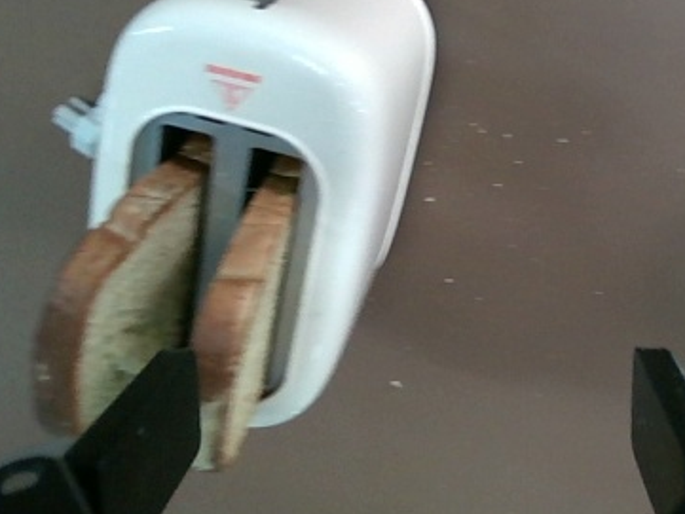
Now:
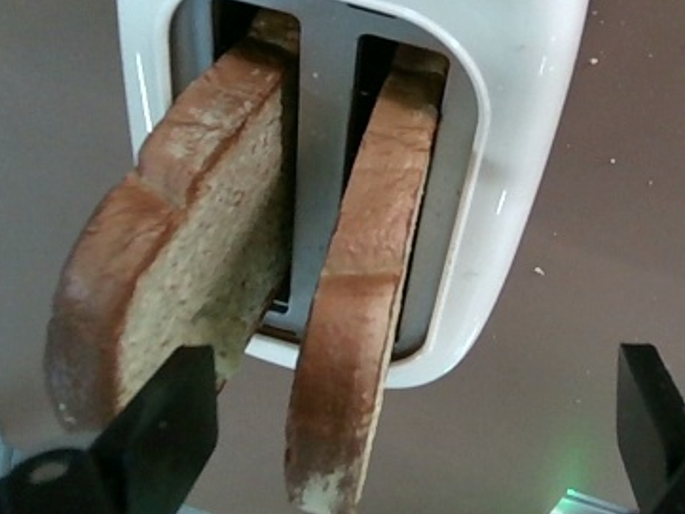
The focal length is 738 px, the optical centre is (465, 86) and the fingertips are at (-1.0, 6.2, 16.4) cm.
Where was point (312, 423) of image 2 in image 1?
[203, 361]
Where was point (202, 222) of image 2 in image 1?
[143, 257]
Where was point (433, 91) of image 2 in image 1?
[294, 186]
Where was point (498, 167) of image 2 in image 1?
[332, 233]
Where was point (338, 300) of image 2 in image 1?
[223, 288]
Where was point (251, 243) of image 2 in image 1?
[168, 292]
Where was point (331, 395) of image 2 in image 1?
[215, 341]
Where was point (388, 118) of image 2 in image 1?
[264, 198]
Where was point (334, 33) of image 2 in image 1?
[235, 146]
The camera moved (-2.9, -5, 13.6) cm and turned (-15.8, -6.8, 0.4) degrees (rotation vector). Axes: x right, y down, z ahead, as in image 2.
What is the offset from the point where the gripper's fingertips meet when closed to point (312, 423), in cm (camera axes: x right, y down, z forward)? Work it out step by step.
Same point in image 1: (203, 361)
Lens distortion: small
Corrected for the turn = (203, 361) rotated by (15.8, 6.8, -0.4) degrees = (312, 142)
Parallax in y = 142 − 423 = -281 px
Pixels from centre = 142 − 86 = 56 px
Depth = (focal length × move down − pixels from centre × move ahead) / parallax = (738 × (-5) − 56 × 13.6) / (-281) = (-3690 − 761.6) / (-281) = -4451.6 / (-281) = 15.8 cm
Right of the camera = (x − centre x) × depth / focal length = (312 − 465) × 15.8 / 738 = -3.3 cm
Down from the camera = (y − centre y) × depth / focal length = (423 − 86) × 15.8 / 738 = 7.2 cm
Offset = (right, down, depth) − fingertips = (-3.3, 7.2, 15.8) − (-1.0, 6.2, 16.4) = (-2.3, 1.0, -0.6) cm
Between the fingers? maybe
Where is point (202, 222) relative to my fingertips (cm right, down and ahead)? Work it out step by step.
Same point in image 1: (143, 257)
Lens distortion: small
Corrected for the turn = (143, 257) rotated by (15.8, 6.8, -0.4) degrees = (250, 49)
Parallax in y = 49 − 222 = -173 px
Pixels from centre = 49 − 86 = -37 px
Depth = (focal length × move down − pixels from centre × move ahead) / parallax = (738 × (-5) − (-37) × 13.6) / (-173) = (-3690 − (-503.2)) / (-173) = -3186.8 / (-173) = 18.4 cm
Right of the camera = (x − centre x) × depth / focal length = (202 − 465) × 18.4 / 738 = -6.6 cm
Down from the camera = (y − centre y) × depth / focal length = (222 − 86) × 18.4 / 738 = 3.4 cm
Offset = (right, down, depth) − fingertips = (-6.6, 3.4, 18.4) − (-1.0, 6.2, 16.4) = (-5.6, -2.8, 2.0) cm
Between the fingers? no
